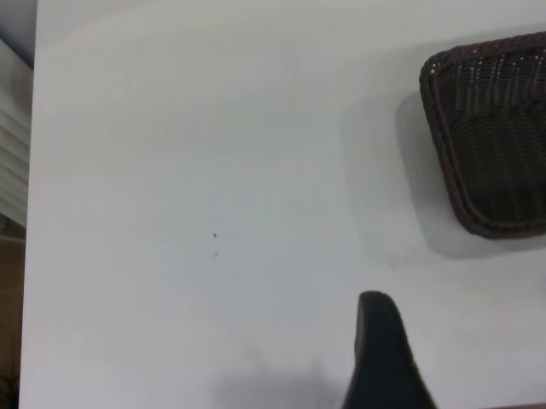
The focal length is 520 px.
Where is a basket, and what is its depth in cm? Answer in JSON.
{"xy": [496, 135], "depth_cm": 57.1}
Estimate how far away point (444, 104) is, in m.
0.561
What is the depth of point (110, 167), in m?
0.606
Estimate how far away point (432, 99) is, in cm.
49.0
